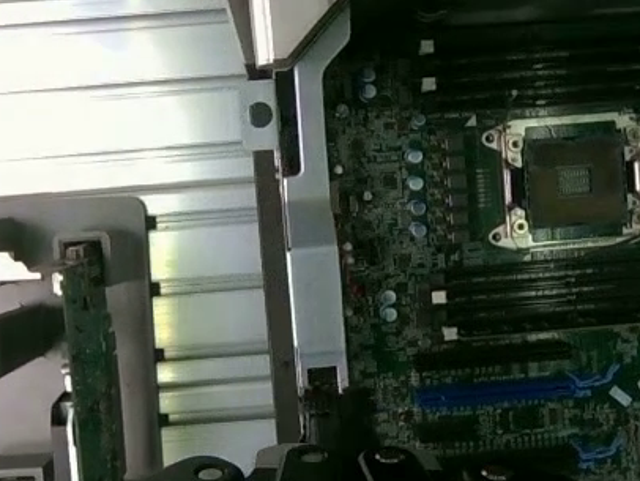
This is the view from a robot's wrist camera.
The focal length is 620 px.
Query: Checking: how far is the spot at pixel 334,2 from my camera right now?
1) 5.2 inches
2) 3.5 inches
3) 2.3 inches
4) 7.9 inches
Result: 4
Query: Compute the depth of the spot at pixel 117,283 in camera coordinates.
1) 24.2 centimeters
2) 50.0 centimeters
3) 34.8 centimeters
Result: 3
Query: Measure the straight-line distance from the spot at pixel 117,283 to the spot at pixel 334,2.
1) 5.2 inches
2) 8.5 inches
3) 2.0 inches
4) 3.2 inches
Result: 2
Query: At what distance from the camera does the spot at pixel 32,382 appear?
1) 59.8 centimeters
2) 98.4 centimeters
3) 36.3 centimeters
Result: 3
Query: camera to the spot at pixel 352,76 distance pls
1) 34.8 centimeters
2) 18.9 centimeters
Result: 1
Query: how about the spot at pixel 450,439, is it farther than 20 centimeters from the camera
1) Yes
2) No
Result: 1
